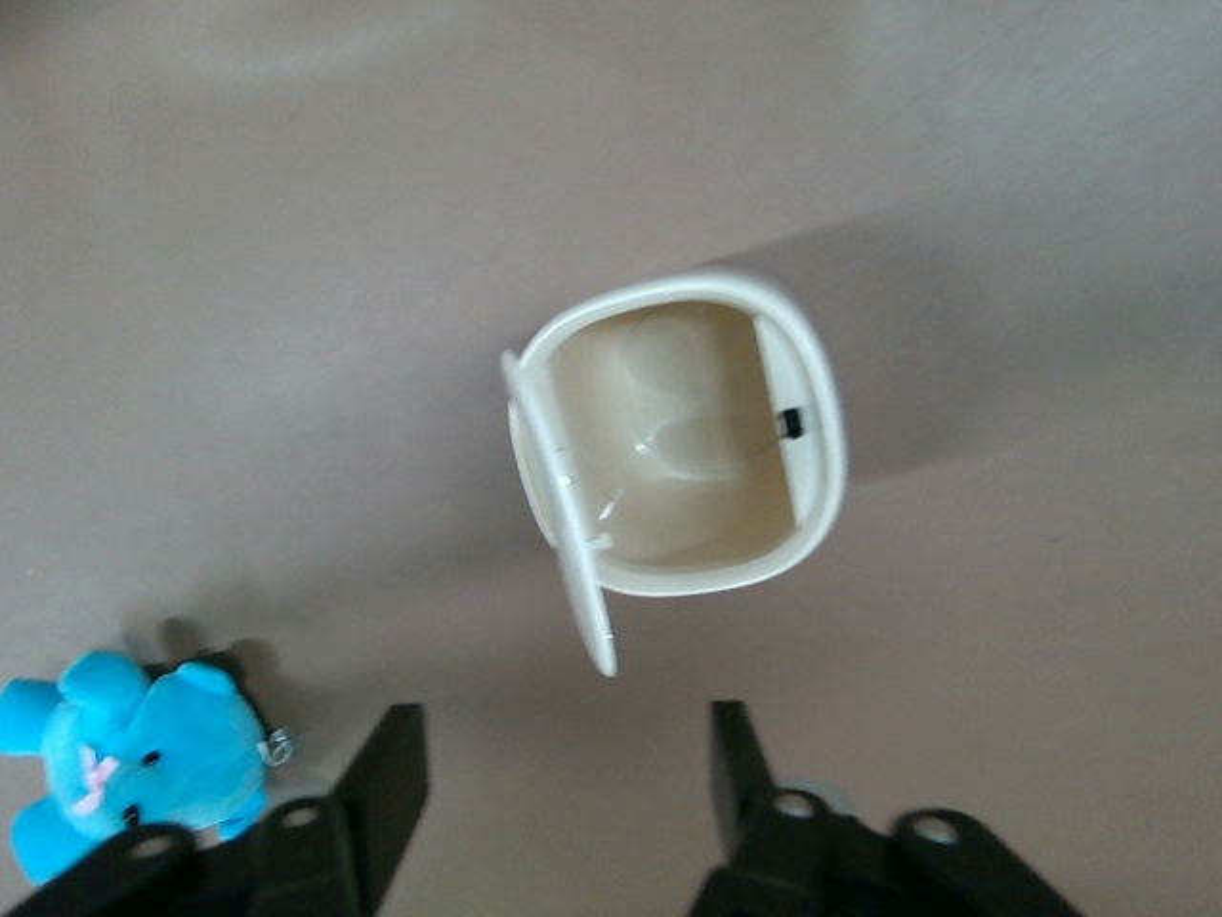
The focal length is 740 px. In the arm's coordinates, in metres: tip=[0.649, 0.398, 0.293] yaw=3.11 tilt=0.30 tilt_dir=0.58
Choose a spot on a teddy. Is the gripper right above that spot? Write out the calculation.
Teddy: at (134, 757)
Spot straight below the gripper: (718, 422)
Offset right in the image ~ -0.349 m
Offset up in the image ~ -0.207 m
Image right, in the arm's axes = (cos(yaw), sin(yaw)) = (cos(3.11), sin(3.11)) = (-1.000, 0.032)
Image up, in the arm's axes = (-sin(yaw), cos(yaw)) = (-0.032, -1.000)
Move = offset right * image right + offset up * image up = -0.349 * (-1.000, 0.032) + (-0.207) * (-0.032, -1.000) = (0.356, 0.196) m
New position = tip + move = (0.649, 0.398) + (0.356, 0.196) = (1.005, 0.594) m
Distance to move = sqrt(0.356**2 + 0.196**2) = 0.406 m
Lined up (within 0.02 m)? 0.406 >= 0.02, so no
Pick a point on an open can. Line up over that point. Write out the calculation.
Open can: at (678, 442)
Spot straight below the gripper: (718, 422)
Offset right in the image ~ -0.021 m
Offset up in the image ~ -0.012 m
Image right, in the arm's axes = (cos(yaw), sin(yaw)) = (cos(3.11), sin(3.11)) = (-1.000, 0.032)
Image up, in the arm's axes = (-sin(yaw), cos(yaw)) = (-0.032, -1.000)
Move = offset right * image right + offset up * image up = -0.021 * (-1.000, 0.032) + (-0.012) * (-0.032, -1.000) = (0.021, 0.011) m
New position = tip + move = (0.649, 0.398) + (0.021, 0.011) = (0.670, 0.409) m
Distance to move = sqrt(0.021**2 + 0.011**2) = 0.024 m
Lined up before moving (within 0.02 m)? 0.024 >= 0.02, so no
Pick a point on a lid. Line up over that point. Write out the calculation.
Lid: at (558, 507)
Spot straight below the gripper: (718, 422)
Offset right in the image ~ -0.050 m
Offset up in the image ~ -0.009 m
Image right, in the arm's axes = (cos(yaw), sin(yaw)) = (cos(3.11), sin(3.11)) = (-1.000, 0.032)
Image up, in the arm's axes = (-sin(yaw), cos(yaw)) = (-0.032, -1.000)
Move = offset right * image right + offset up * image up = -0.050 * (-1.000, 0.032) + (-0.009) * (-0.032, -1.000) = (0.050, 0.007) m
New position = tip + move = (0.649, 0.398) + (0.050, 0.007) = (0.699, 0.405) m
Distance to move = sqrt(0.050**2 + 0.007**2) = 0.050 m
Lined up before moving (within 0.02 m)? 0.050 >= 0.02, so no
